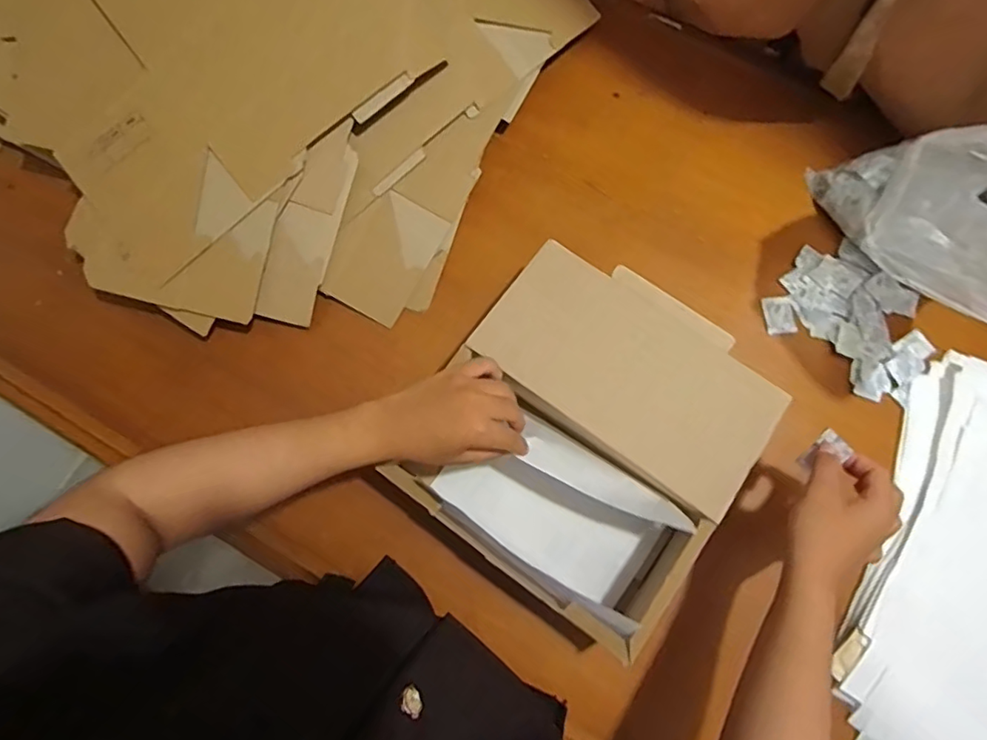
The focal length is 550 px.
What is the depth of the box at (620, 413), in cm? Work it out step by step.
Endpoints: (682, 303), (503, 574)
True size ~ 31.1 cm
Size in the image = sqrt((682 - 503)**2 + (574 - 303)**2) = 325 px
Depth = focal length * true size / size in the image = 550 * 31.1 / 325 = 52.6 cm
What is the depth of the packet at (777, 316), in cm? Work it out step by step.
Endpoints: (776, 296), (782, 335)
True size ~ 4.2 cm
Size in the image = sqrt((782 - 776)**2 + (335 - 296)**2) = 39 px
Depth = focal length * true size / size in the image = 550 * 4.2 / 39 = 59.2 cm
